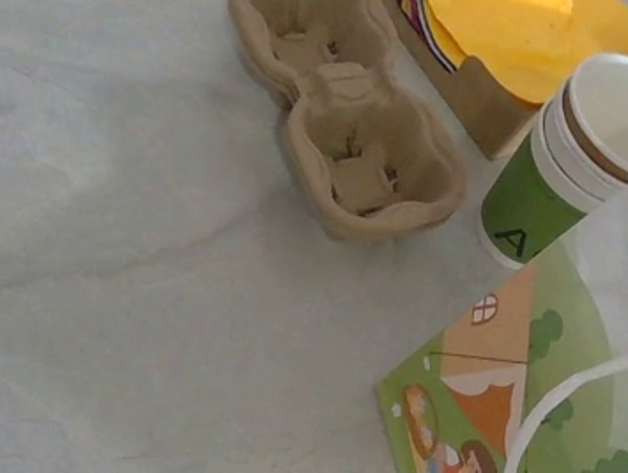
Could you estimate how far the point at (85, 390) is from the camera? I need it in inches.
14.6 inches
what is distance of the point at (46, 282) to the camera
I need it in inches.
15.5 inches
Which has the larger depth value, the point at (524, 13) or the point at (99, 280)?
the point at (524, 13)
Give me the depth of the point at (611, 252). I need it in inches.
9.1 inches
